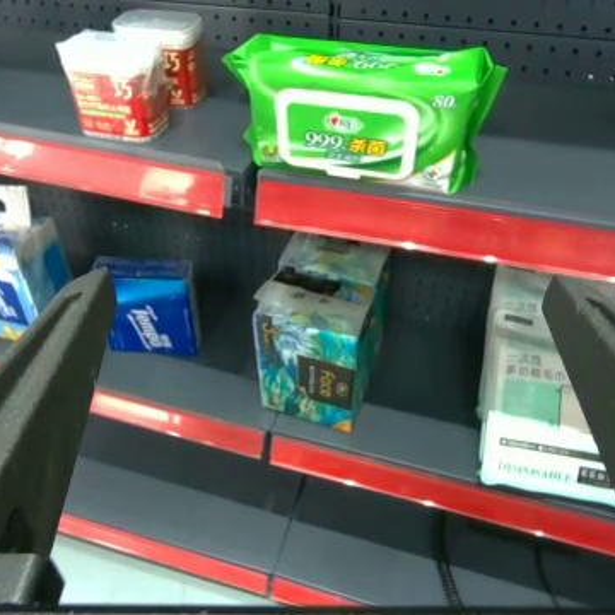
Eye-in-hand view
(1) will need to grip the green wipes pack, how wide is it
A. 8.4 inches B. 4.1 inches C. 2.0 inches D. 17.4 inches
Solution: B. 4.1 inches
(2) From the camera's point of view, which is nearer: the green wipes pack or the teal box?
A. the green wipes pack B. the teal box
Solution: A. the green wipes pack
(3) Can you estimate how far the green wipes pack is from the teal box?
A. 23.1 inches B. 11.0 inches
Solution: B. 11.0 inches
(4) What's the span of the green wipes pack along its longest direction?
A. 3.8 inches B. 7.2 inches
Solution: B. 7.2 inches
